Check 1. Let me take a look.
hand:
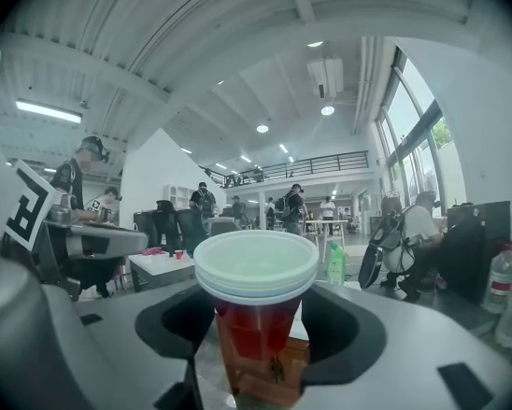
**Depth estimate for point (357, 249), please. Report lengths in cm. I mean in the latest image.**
288cm

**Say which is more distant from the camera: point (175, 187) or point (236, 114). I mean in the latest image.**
point (236, 114)

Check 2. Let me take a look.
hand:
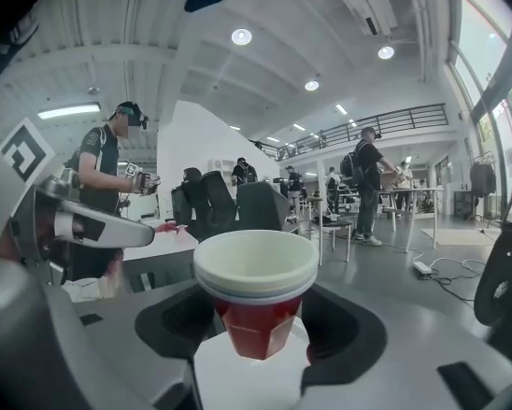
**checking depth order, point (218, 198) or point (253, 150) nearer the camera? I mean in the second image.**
point (218, 198)

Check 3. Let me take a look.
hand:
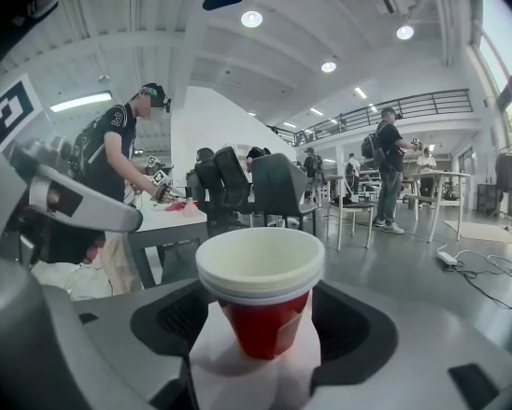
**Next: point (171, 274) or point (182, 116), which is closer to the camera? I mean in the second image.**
point (171, 274)

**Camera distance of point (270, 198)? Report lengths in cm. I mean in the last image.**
102cm

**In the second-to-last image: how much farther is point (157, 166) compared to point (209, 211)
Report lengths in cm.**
59cm

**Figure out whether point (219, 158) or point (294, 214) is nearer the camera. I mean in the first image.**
point (294, 214)

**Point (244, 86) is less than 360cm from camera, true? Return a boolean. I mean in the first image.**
false

